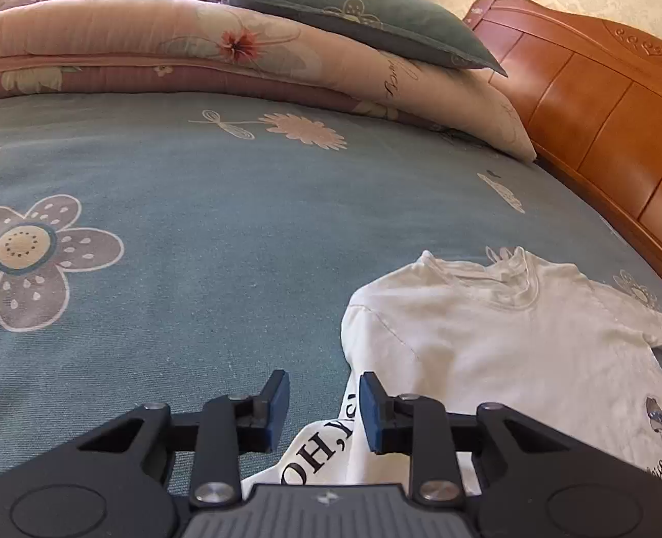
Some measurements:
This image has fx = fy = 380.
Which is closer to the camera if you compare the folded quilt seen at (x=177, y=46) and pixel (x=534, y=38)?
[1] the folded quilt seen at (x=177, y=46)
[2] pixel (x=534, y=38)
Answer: [1] the folded quilt seen at (x=177, y=46)
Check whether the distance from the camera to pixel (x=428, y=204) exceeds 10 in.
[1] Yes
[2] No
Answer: [1] Yes
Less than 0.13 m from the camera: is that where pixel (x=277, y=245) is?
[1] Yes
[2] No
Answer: [2] No
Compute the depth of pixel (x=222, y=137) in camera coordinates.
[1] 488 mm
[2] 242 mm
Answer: [1] 488 mm
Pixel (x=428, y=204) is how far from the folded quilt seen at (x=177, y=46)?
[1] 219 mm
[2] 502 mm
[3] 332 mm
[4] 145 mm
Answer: [2] 502 mm
